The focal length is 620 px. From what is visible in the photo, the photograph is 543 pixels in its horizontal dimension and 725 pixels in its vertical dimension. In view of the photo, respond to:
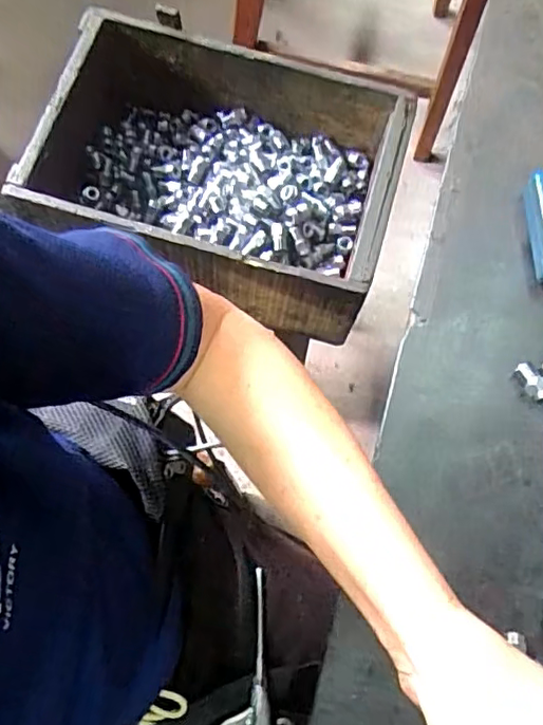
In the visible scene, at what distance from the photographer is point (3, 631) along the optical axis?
24.6 cm

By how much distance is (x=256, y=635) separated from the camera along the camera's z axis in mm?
540

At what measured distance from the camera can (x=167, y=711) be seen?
48.7cm

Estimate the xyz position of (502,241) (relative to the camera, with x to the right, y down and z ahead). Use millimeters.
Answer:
(192, -101, 519)

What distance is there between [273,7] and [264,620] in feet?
4.128

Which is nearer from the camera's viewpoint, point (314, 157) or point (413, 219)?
point (314, 157)

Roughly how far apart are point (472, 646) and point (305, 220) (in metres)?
0.456

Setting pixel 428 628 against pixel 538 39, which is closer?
pixel 428 628

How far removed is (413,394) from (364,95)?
1.114 feet

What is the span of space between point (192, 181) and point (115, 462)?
0.335 meters

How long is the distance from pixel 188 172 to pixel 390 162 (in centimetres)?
22.5

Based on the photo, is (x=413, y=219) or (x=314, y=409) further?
(x=413, y=219)

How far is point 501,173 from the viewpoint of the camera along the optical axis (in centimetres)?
53.3

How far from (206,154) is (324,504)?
1.613ft

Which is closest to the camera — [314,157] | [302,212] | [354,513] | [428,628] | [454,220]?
[428,628]

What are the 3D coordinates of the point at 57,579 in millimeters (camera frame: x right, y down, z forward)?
(-102, 104, 298)

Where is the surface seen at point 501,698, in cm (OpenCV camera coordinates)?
(9.3, 13.5, 25.2)

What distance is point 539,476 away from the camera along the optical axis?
45.6cm

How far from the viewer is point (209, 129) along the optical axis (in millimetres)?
710

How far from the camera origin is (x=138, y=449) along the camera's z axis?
0.514m

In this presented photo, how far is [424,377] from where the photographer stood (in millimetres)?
481

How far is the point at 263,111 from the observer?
2.321 feet

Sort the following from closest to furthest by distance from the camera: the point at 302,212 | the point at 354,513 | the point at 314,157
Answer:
1. the point at 354,513
2. the point at 302,212
3. the point at 314,157
